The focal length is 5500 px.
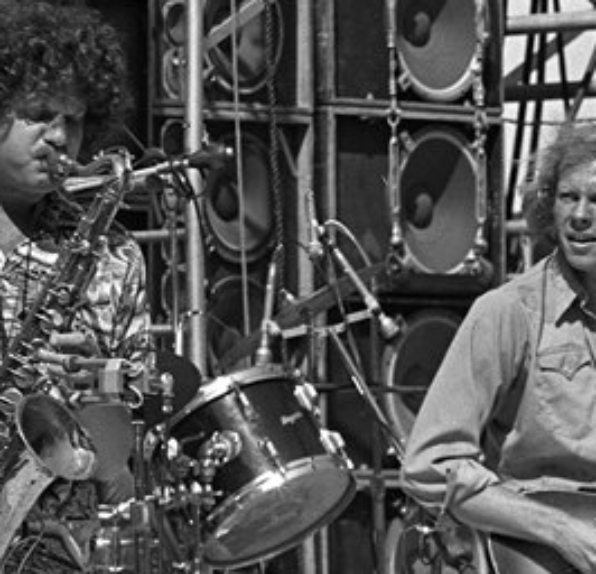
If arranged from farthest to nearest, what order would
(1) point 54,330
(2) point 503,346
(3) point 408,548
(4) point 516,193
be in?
(4) point 516,193
(3) point 408,548
(2) point 503,346
(1) point 54,330

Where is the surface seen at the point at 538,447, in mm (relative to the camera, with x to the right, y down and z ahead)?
(480, 319, 10946)

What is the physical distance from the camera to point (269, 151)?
16.2m

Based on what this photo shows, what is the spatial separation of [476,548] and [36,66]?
374cm

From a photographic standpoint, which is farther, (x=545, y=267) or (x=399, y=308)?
(x=399, y=308)

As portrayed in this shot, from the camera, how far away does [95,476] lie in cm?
890

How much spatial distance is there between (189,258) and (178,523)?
2.38 m

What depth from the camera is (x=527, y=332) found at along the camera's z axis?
11080 mm

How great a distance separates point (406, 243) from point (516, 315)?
209 inches

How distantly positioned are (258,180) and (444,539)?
10.8 feet

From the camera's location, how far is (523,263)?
18.7 metres

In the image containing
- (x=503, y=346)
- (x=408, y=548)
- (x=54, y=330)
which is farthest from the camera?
(x=408, y=548)

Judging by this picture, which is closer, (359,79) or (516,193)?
(359,79)

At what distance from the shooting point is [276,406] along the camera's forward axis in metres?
12.6

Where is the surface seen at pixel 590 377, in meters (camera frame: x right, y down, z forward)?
(0.58, 0.18, 10.95)

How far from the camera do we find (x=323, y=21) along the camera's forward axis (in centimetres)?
1665

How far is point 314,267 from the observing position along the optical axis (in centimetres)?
1598

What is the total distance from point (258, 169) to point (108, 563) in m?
6.35

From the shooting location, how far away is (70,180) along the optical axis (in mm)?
9023

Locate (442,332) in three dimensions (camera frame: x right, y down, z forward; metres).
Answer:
(0.43, 0.14, 16.46)

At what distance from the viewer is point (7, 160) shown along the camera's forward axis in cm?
912

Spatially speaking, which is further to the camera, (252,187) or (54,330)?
(252,187)

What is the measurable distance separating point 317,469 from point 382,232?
4025 mm
